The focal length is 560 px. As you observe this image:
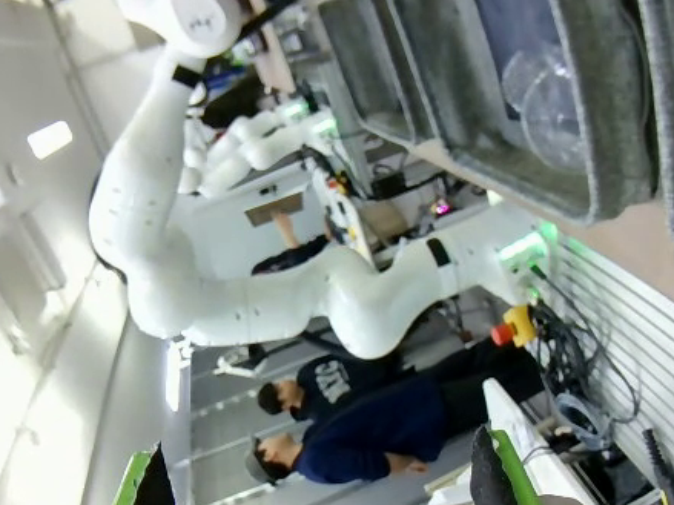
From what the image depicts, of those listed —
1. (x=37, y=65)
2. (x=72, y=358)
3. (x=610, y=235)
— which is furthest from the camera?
(x=37, y=65)

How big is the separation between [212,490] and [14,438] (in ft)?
6.582

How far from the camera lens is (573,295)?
0.900 meters

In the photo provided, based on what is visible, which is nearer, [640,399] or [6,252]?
[640,399]

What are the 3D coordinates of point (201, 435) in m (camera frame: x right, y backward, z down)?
(-1.091, -4.274, 1.472)

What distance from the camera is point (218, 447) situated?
4.131 meters

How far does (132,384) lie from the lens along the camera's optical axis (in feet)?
12.699

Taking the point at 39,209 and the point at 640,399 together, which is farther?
the point at 39,209

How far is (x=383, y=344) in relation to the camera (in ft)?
2.974

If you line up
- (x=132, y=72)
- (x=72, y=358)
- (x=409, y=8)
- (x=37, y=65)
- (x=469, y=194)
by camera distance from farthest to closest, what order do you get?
1. (x=132, y=72)
2. (x=37, y=65)
3. (x=72, y=358)
4. (x=469, y=194)
5. (x=409, y=8)

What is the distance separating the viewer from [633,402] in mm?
801

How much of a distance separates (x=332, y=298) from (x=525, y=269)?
0.339 m

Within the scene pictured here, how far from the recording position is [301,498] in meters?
3.808

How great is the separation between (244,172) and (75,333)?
1.801 m

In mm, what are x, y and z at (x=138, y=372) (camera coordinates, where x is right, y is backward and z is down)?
(-1534, -4082, 914)

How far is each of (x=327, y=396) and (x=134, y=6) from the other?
8.791ft

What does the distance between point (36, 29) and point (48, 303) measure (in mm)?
3272

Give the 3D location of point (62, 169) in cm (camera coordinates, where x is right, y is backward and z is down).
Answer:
(-224.8, -421.5, -72.6)

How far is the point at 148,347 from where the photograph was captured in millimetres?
4492

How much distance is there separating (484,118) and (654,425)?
0.544m

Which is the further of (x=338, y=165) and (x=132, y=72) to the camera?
(x=132, y=72)

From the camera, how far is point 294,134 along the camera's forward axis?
7.737ft

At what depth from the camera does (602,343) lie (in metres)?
0.847
